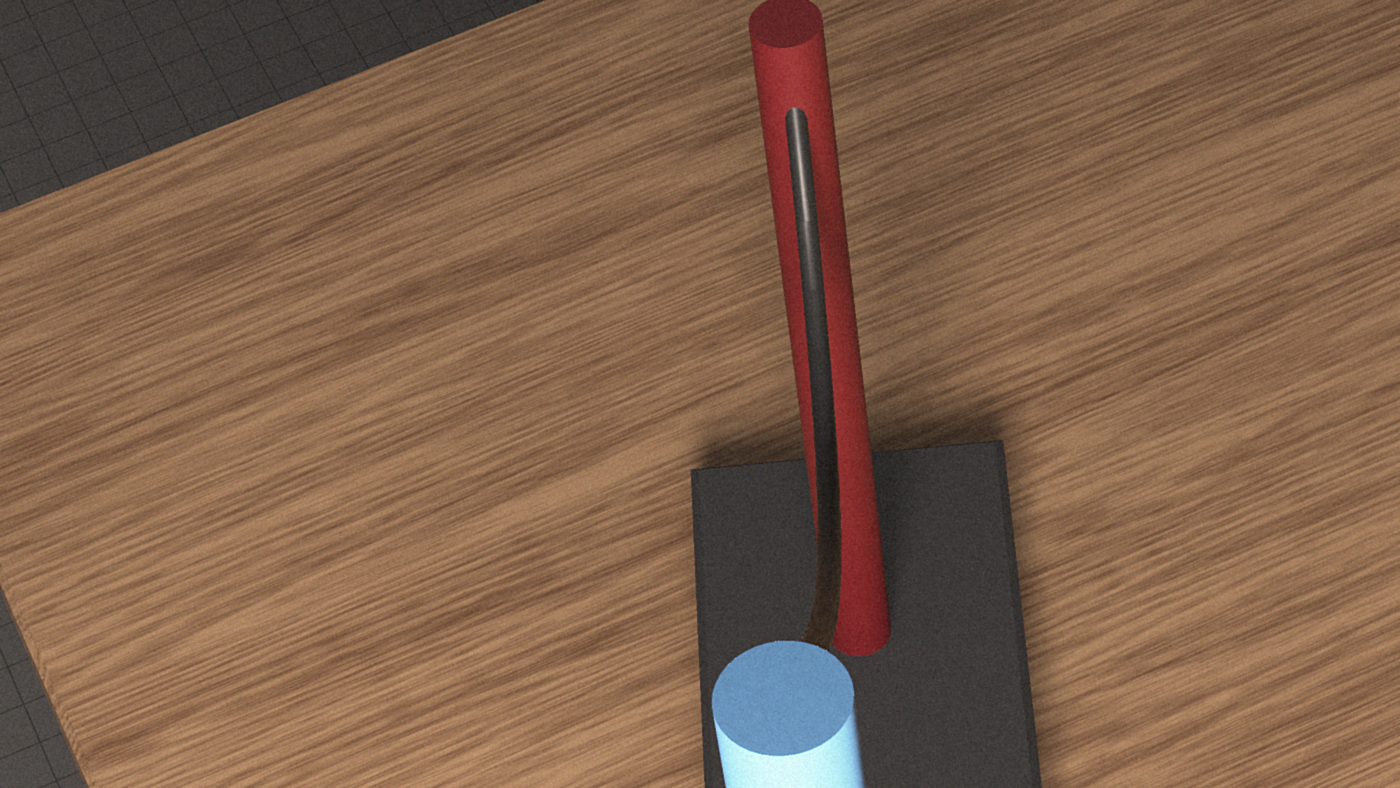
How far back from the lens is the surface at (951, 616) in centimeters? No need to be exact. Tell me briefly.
In this image, the depth of the surface at (951, 616) is roughly 86cm.

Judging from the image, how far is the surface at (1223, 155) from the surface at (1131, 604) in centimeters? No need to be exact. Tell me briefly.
Measured point to point, the surface at (1223, 155) and the surface at (1131, 604) are 14cm apart.

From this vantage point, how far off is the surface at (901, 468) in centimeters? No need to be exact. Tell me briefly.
Measured from the camera, the surface at (901, 468) is 89cm away.

